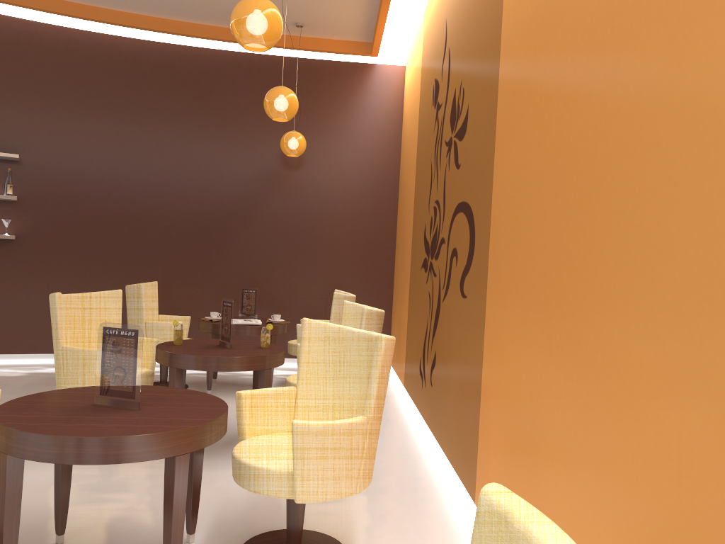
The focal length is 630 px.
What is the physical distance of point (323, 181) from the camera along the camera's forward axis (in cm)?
776

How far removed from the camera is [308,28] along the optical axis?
23.9 feet

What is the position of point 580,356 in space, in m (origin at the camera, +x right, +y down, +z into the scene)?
(0.70, 0.27, 2.00)

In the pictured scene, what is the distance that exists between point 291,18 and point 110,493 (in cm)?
543

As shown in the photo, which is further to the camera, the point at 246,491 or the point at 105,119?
the point at 105,119

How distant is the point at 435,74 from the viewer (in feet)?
17.5

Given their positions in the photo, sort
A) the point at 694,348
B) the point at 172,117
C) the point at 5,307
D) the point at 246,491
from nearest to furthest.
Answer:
the point at 694,348, the point at 246,491, the point at 5,307, the point at 172,117

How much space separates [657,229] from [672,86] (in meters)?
0.35

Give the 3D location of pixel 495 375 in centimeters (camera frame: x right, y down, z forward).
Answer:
(63, 49, 297)

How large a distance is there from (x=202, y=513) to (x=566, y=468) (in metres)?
1.94

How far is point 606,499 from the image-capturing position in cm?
177

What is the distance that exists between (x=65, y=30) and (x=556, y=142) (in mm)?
6649

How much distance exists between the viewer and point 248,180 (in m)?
7.66

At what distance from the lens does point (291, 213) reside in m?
7.73

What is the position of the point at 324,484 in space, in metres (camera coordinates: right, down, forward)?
(-0.15, 0.84, 2.49)

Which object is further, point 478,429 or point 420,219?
point 420,219

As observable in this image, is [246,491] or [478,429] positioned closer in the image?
[478,429]

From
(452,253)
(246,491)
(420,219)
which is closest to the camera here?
(246,491)

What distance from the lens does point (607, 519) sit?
1758mm

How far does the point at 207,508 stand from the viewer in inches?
128

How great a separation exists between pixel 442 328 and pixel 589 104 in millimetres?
2563

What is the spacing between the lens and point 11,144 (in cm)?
690

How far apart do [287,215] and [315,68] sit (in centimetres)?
185
